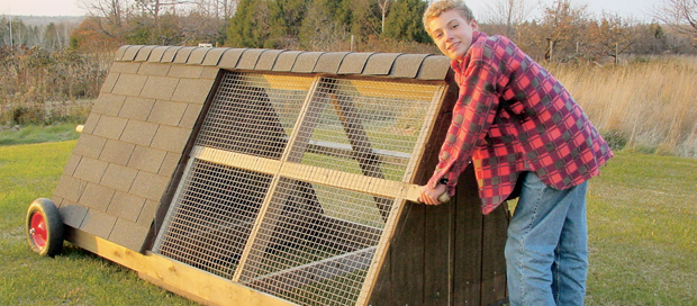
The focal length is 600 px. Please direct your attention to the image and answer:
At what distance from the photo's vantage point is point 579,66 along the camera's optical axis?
42.8 ft

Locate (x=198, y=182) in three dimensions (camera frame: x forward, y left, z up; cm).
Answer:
(381, 95, -19)

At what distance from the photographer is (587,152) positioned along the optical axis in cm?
251

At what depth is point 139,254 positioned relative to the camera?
3816 mm

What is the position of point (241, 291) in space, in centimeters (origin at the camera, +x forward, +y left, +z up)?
(322, 58, -75)

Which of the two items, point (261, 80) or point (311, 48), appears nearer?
point (261, 80)

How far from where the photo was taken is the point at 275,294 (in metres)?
3.47

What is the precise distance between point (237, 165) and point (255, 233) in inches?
19.1

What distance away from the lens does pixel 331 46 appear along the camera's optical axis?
16672 millimetres

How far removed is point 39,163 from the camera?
330 inches

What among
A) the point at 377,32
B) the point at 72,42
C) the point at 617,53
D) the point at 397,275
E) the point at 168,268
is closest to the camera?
the point at 397,275

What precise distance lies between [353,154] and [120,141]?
1.82 m

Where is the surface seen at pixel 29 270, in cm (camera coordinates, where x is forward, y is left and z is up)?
(416, 221, -82)

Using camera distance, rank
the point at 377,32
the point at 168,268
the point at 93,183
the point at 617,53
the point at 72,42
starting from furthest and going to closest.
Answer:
the point at 72,42
the point at 377,32
the point at 617,53
the point at 93,183
the point at 168,268

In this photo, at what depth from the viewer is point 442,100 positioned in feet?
9.25

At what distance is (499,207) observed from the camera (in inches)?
134

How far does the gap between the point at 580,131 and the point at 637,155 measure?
7.34m

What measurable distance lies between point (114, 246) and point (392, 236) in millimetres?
2188

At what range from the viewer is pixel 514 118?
8.29 feet

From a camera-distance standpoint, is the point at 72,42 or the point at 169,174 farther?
the point at 72,42

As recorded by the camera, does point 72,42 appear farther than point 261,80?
Yes

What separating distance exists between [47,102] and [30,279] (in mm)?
10988

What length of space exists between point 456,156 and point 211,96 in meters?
2.02
